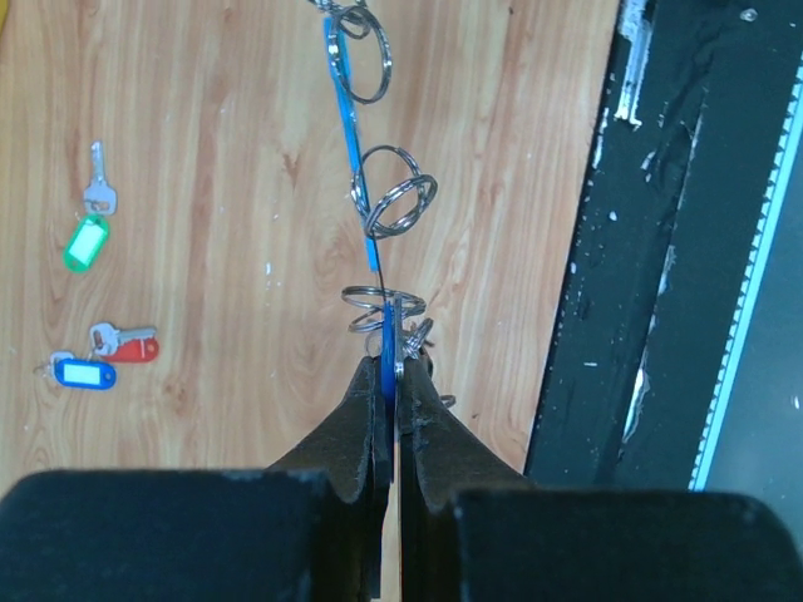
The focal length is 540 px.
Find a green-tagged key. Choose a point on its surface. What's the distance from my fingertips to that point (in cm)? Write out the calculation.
Where the fingertips would meet: pixel (393, 369), depth ≈ 14.9 cm
Green-tagged key: pixel (90, 232), depth ≈ 40.0 cm
Forward = object depth − fingertip depth = 40.0 − 14.9 = 25.1 cm
Right of the fingertips ≈ -22.7 cm
Down from the fingertips ≈ -7.2 cm
Straight-line distance = √(forward² + right² + down²) = √(25.1² + (-22.7)² + (-7.2)²) = 34.6 cm
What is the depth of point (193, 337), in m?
0.41
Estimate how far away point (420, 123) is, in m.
0.37
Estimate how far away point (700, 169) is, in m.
0.36
